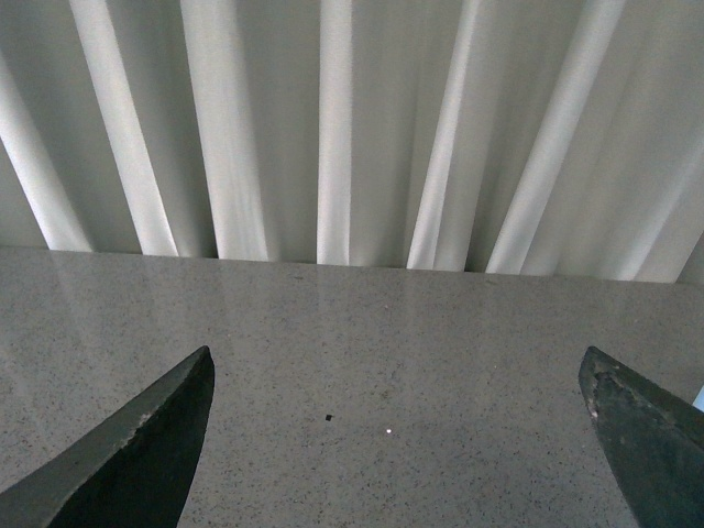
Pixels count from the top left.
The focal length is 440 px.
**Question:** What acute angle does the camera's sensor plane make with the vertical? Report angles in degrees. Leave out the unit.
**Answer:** 30

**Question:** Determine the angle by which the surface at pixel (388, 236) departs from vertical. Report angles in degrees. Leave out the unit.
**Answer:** 1

